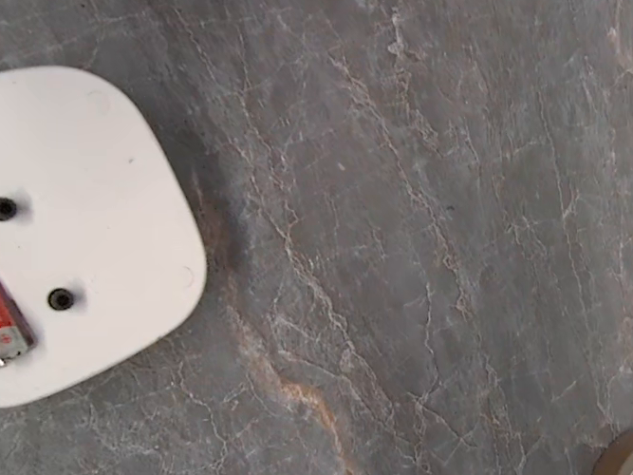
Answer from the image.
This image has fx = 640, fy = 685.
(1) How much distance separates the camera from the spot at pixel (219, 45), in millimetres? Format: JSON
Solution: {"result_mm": 291}
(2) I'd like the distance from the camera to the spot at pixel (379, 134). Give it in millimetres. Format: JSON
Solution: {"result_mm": 318}
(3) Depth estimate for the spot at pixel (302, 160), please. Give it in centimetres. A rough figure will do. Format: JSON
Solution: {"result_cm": 30}
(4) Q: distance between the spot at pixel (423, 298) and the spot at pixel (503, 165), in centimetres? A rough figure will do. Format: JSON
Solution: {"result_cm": 9}
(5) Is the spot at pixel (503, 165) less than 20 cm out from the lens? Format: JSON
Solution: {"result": false}
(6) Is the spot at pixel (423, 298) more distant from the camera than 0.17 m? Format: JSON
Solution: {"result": true}
